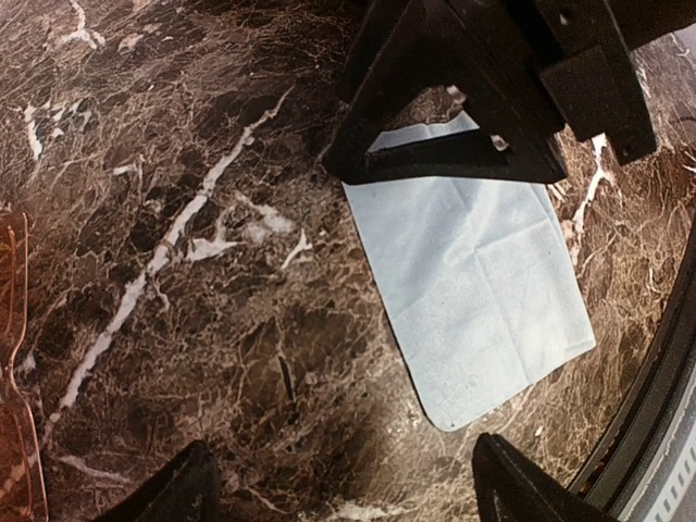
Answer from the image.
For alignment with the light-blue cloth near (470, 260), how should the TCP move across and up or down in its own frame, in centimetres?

right by 5.5, up by 2.4

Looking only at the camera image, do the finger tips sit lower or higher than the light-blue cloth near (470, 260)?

lower

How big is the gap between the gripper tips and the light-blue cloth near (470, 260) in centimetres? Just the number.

10.2

